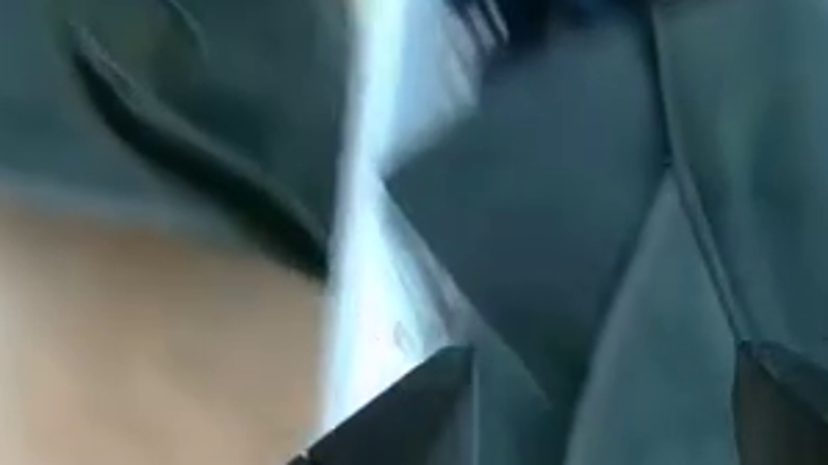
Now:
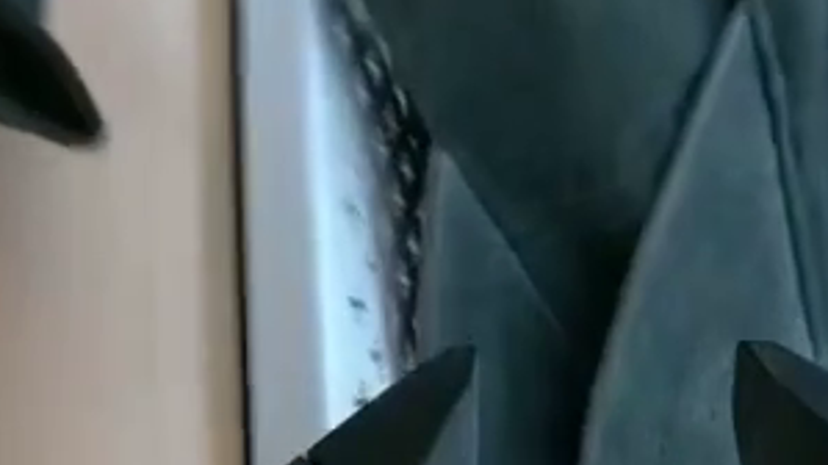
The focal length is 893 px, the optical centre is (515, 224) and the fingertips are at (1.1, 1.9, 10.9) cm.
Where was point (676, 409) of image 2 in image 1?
out of view
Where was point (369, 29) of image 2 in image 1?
[408, 224]
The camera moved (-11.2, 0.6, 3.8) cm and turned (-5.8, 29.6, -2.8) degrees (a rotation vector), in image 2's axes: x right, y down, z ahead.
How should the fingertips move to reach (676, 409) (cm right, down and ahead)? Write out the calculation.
Match in image 1: out of view, so can't triangulate
Estimated depth ≈ 15.8 cm
Right of the camera = (x - centre x) · depth / focal length = (676 - 515) · 15.8 / 893 = 2.8 cm
Down from the camera = (y - centre y) · depth / focal length = (409 - 224) · 15.8 / 893 = 3.3 cm
Offset = (right, down, depth) - fingertips = (2.8, 3.3, 15.8) - (1.1, 1.9, 10.9) = (1.7, 1.4, 4.9) cm
Between the fingers? no
